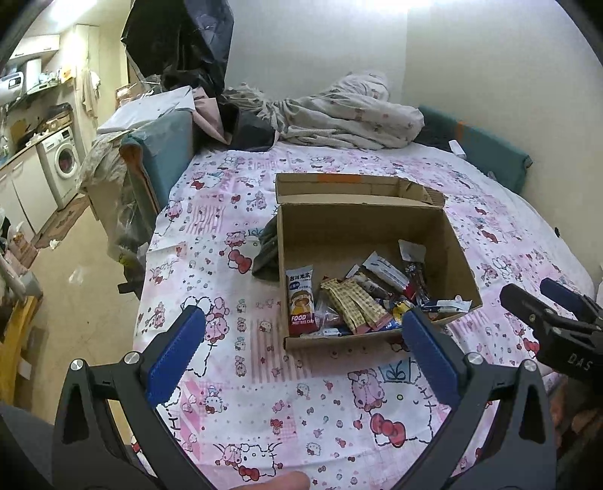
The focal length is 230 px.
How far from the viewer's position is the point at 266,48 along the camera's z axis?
3.785 feet

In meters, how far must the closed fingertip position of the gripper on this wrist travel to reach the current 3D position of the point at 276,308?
0.230

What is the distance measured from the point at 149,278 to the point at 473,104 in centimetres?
168.7

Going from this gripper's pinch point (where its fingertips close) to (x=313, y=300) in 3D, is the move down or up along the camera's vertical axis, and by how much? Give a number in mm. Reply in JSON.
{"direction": "down", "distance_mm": 49}

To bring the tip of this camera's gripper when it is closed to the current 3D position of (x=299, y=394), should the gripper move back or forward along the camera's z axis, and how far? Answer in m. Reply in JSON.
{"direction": "forward", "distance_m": 0.115}

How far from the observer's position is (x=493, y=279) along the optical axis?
368mm

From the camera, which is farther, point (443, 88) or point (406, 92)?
point (406, 92)

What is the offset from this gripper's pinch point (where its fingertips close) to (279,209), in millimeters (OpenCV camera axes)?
(-31, -79, 180)

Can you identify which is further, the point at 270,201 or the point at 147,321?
the point at 270,201

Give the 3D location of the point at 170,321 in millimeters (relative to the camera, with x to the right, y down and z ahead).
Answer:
(-208, 124, 305)

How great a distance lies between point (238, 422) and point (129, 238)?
60.8 centimetres

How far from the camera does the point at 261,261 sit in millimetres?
383

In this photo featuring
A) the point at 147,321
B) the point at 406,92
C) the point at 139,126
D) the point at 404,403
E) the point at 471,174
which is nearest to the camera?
the point at 404,403

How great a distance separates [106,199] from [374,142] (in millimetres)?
1147

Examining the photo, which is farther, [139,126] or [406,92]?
[406,92]

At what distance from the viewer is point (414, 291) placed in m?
0.344

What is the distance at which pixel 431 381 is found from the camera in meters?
0.071

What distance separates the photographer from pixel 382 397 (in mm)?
241

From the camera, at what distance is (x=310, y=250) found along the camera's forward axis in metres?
0.392

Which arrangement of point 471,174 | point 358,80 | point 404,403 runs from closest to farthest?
point 404,403 < point 471,174 < point 358,80

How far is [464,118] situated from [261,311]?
150.7cm

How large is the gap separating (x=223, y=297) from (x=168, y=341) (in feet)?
0.954

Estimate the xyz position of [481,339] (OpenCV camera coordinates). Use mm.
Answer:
(303, 166, 281)

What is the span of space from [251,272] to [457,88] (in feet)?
5.265

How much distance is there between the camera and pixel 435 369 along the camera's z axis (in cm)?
6.9

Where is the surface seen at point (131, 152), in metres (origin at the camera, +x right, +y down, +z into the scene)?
(-0.365, -0.191, 0.369)

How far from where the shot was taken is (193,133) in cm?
77.4
